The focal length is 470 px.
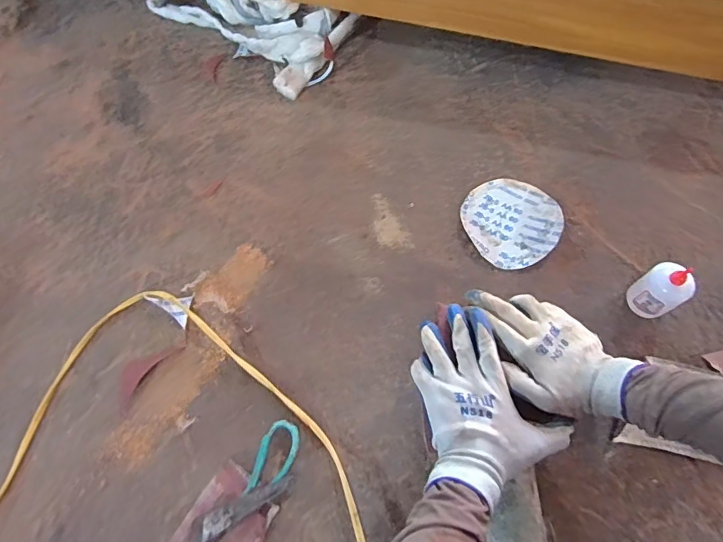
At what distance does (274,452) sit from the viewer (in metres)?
0.65

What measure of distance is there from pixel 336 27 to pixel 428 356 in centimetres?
66.4

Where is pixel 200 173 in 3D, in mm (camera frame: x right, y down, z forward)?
(-284, -178, 830)

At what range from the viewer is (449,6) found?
75.7cm

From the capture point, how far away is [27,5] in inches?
41.24

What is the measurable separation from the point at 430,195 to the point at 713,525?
55.0 centimetres

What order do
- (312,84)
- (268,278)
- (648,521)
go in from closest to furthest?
(648,521)
(268,278)
(312,84)

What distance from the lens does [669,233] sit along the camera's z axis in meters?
0.70

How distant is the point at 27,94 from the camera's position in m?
0.92

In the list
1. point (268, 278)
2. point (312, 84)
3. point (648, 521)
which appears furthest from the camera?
point (312, 84)

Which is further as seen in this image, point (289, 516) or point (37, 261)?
point (37, 261)

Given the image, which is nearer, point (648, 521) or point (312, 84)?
point (648, 521)

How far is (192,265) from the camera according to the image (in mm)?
771

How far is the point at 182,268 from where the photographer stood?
77.1cm

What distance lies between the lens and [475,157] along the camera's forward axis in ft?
2.54

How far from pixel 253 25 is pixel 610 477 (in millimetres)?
953

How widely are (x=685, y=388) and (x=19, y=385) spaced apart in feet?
2.73

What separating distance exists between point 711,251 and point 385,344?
50.4 centimetres

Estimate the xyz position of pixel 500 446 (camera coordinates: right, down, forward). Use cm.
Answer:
(13.7, 16.8, 47.8)

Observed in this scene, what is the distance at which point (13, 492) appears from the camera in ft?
2.19

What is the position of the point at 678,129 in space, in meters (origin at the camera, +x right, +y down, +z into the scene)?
(0.535, -0.241, 0.756)

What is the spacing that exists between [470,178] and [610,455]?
43.7 cm

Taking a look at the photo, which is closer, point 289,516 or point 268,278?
point 289,516
